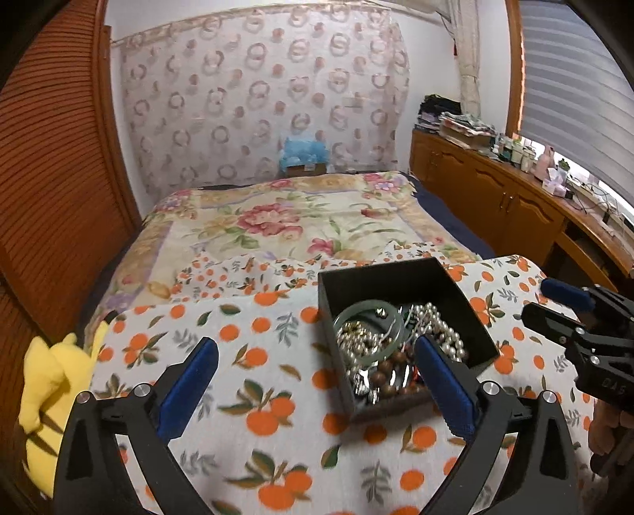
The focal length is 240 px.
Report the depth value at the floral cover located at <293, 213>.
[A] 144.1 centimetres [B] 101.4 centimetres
[B]
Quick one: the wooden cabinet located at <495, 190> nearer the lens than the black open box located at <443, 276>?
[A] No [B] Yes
[A]
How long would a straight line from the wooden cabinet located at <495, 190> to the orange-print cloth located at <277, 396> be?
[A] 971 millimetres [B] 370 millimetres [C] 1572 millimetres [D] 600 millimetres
[C]
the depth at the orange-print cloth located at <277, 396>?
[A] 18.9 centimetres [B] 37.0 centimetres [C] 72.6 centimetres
[A]
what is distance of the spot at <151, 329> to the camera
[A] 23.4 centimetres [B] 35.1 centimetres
[A]
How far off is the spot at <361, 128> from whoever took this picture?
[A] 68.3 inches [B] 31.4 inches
[A]
